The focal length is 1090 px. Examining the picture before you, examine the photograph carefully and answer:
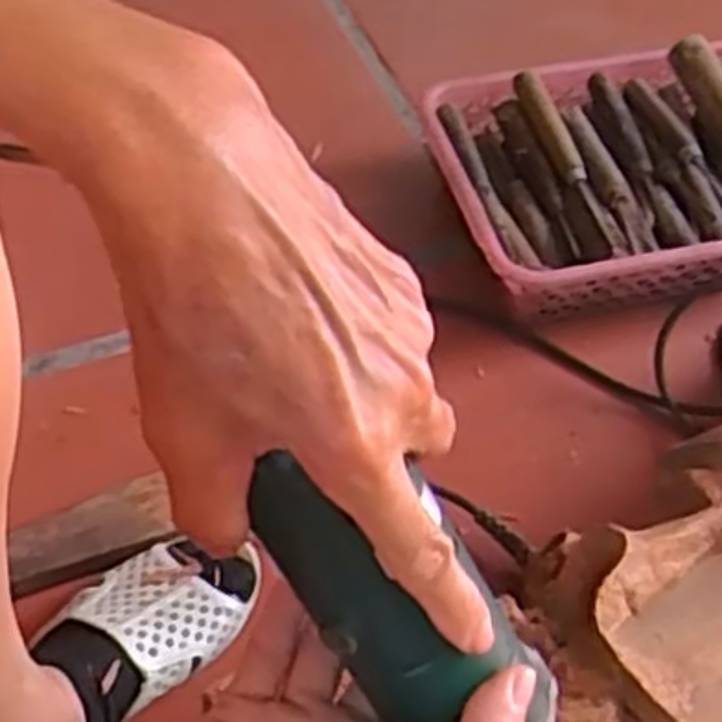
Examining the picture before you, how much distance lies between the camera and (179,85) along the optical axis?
0.259 metres

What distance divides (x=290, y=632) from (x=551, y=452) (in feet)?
1.457

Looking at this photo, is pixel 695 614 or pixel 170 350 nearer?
pixel 170 350

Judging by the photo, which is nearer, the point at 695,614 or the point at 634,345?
the point at 695,614

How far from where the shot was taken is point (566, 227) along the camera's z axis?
2.795ft

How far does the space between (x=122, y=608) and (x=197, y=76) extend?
0.453 m

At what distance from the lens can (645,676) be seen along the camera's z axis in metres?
0.461

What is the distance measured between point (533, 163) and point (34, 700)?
0.551m

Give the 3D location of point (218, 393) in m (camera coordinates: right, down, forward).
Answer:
(-0.035, 0.008, 0.270)

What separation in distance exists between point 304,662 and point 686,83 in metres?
0.722

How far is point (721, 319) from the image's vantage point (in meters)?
0.868

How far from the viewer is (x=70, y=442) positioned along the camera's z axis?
31.33 inches

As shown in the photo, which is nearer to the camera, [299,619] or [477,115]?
[299,619]

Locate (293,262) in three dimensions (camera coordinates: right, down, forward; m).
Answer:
(-0.016, -0.024, 0.267)

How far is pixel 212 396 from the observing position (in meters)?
0.271

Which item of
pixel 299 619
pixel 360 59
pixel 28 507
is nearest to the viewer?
pixel 299 619

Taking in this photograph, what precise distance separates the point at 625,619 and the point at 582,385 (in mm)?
335

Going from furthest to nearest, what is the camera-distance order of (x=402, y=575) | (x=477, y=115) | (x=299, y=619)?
1. (x=477, y=115)
2. (x=299, y=619)
3. (x=402, y=575)

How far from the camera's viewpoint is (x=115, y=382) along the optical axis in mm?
809

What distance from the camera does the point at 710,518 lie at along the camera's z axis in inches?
22.63

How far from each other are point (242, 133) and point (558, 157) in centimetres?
64.1

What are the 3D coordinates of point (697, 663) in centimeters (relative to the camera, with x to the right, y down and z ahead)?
(15.1, 13.6, 47.7)

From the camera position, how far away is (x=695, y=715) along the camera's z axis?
17.91 inches
